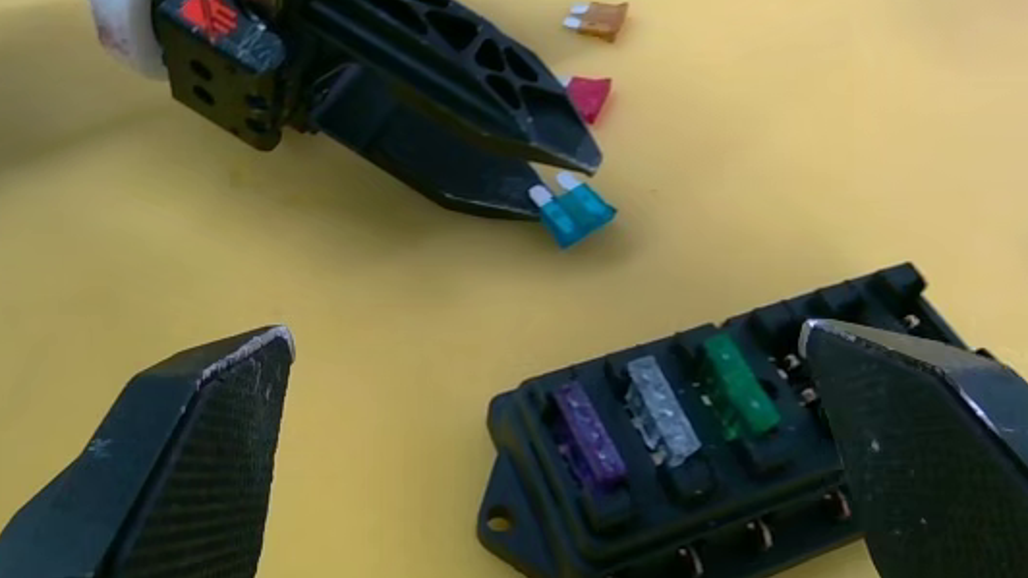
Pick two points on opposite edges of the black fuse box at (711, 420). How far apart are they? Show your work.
Real span ≈ 5.1 cm
Opposite edges: (676, 332), (772, 571)
Span in the image = sqrt((772 - 676)^2 + (571 - 332)^2) = 258 px
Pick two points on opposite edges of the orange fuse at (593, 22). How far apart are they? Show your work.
Real span ≈ 2.1 cm
Opposite edges: (565, 22), (625, 22)
Span in the image = 625 - 565 = 60 px
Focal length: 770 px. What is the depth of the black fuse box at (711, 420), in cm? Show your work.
Distance from the camera = focal length * real span / span in the image = 770 * 5.1 / 258 = 15.2 cm
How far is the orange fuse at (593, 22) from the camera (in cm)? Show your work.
Distance from the camera = focal length * real span / span in the image = 770 * 2.1 / 60 = 26.9 cm
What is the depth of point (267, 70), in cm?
17.3
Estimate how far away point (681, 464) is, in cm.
14.0
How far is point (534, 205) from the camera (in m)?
0.212
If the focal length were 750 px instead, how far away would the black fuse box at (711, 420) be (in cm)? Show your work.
Distance from the camera = focal length * real span / span in the image = 750 * 5.1 / 258 = 14.8 cm
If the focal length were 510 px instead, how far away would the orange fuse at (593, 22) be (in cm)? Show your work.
Distance from the camera = focal length * real span / span in the image = 510 * 2.1 / 60 = 17.9 cm
